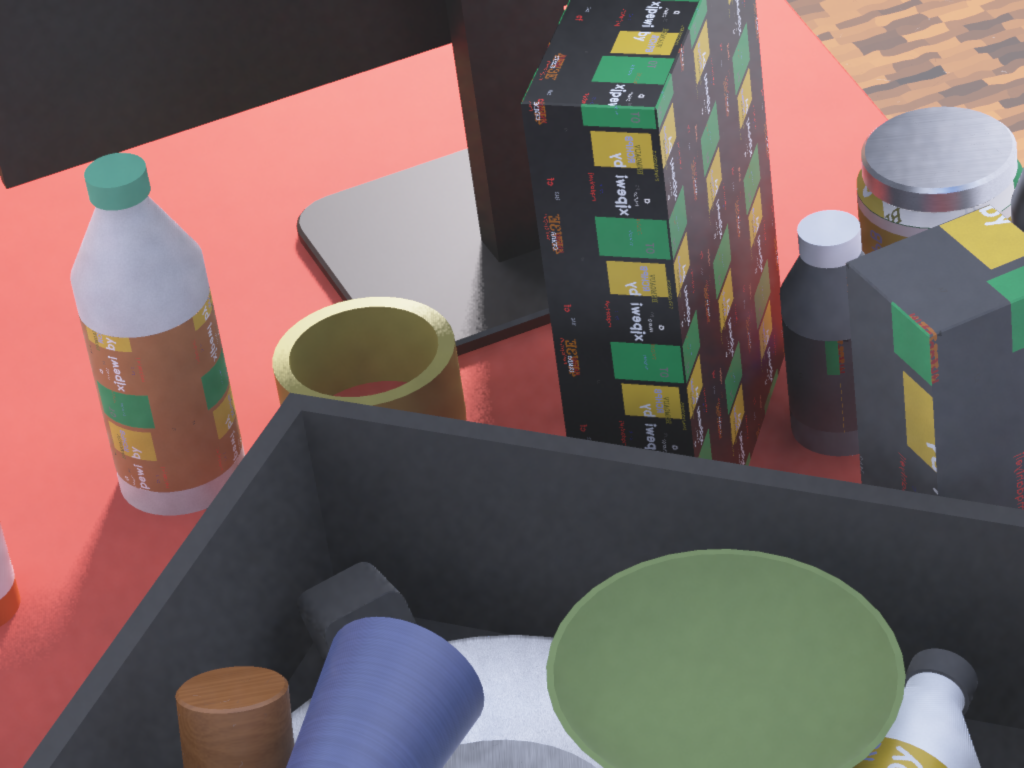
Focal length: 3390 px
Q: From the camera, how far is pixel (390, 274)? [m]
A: ~1.83 metres
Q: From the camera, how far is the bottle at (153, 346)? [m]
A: ~1.63 metres
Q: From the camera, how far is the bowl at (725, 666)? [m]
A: ~1.42 metres
